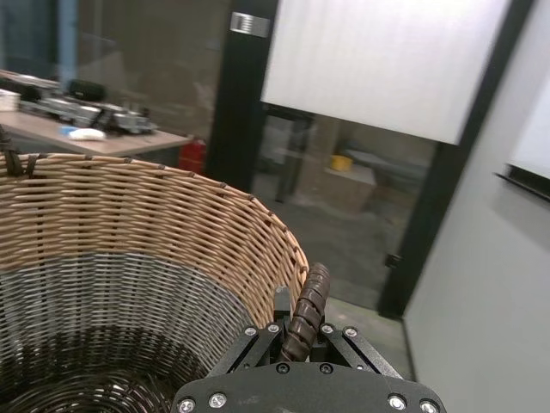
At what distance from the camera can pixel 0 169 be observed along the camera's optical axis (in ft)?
1.028

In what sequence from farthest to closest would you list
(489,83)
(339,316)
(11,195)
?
(339,316) → (489,83) → (11,195)

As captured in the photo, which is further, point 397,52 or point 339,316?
point 339,316

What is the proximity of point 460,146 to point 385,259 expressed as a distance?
68.3 cm

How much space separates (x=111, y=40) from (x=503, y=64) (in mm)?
2384

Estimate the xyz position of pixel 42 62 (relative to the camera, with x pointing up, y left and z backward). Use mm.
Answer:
(1155, 1839, -2655)

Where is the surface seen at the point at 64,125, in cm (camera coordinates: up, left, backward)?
(40.6, 102.5, -163.9)

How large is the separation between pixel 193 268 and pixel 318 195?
151.2 cm

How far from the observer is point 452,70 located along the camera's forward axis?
1.489 m

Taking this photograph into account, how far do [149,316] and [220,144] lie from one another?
169.2 centimetres

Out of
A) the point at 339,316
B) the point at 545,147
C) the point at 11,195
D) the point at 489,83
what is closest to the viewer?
the point at 11,195

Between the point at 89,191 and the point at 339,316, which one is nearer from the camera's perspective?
the point at 89,191

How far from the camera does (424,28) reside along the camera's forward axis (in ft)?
4.901

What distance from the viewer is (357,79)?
1653 millimetres

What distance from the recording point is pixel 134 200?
0.408 metres

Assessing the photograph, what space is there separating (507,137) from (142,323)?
1.469m

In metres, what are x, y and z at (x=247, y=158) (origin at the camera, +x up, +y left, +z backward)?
(0.295, 0.166, -2.019)

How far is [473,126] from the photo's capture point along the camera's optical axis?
60.76 inches

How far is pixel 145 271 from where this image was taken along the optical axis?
1.440 ft

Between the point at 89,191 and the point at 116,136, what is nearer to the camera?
the point at 89,191

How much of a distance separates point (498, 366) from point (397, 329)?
0.871 metres

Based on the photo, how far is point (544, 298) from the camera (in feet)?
3.014

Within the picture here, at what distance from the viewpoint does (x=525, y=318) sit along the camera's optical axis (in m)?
0.974
